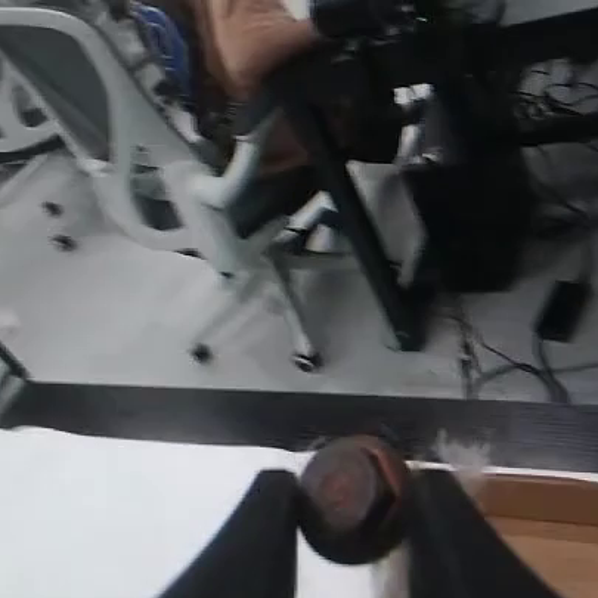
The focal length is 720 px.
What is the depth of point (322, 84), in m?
1.291
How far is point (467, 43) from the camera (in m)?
1.154
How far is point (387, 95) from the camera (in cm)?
126.6
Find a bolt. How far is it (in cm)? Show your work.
Location: (352, 492)
Edge pixels: (354, 436), (354, 564)
Span in the image = 564 - 436 = 128 px
Physical span ≈ 2.1 cm
Distance = focal length * physical span / span in the image = 720 * 2.1 / 128 = 11.8 cm
